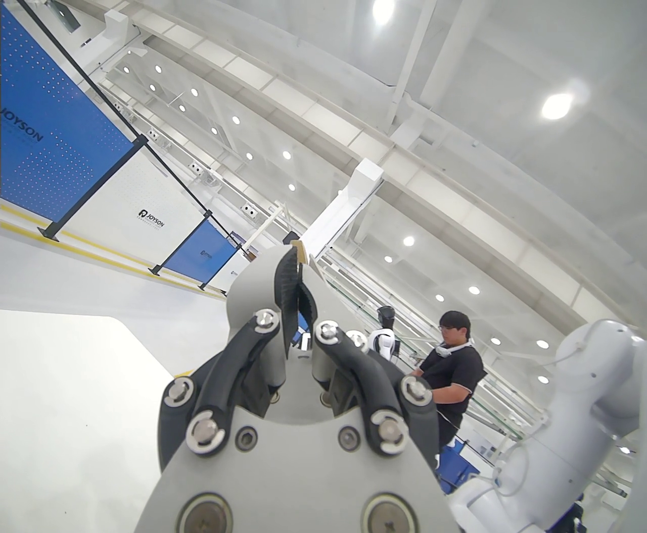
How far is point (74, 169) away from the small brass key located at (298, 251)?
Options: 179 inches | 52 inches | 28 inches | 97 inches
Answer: 97 inches
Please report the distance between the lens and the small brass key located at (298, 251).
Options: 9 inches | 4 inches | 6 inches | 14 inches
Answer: 6 inches
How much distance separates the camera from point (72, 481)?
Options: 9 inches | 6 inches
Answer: 9 inches
